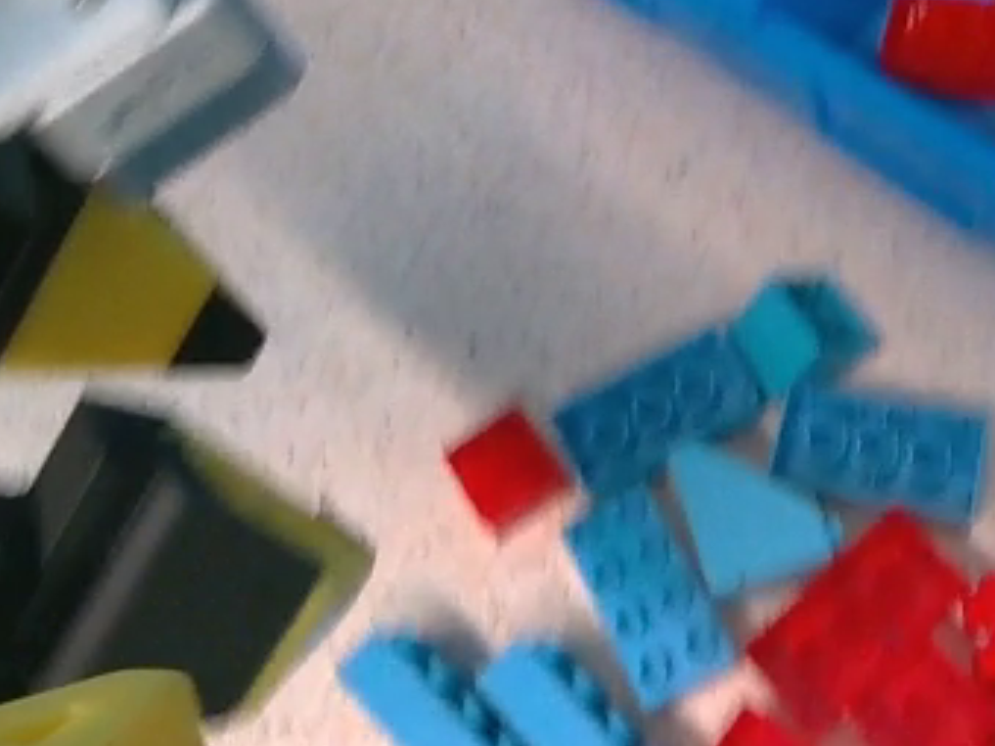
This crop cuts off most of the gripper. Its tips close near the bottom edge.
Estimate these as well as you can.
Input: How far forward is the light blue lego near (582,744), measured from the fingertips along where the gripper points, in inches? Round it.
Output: That'd be 7 inches.
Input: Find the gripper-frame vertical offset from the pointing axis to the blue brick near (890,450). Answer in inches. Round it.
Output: In gripper coordinates, the vertical correction needed to align with the blue brick near (890,450) is 5 inches down.
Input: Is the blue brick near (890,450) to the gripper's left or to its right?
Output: I'm going with right.
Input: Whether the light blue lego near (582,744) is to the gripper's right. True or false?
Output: False
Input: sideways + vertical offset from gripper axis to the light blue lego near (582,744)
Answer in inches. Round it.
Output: It's 1 inch to the left and 7 inches down.
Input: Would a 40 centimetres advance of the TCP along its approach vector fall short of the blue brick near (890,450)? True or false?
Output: False
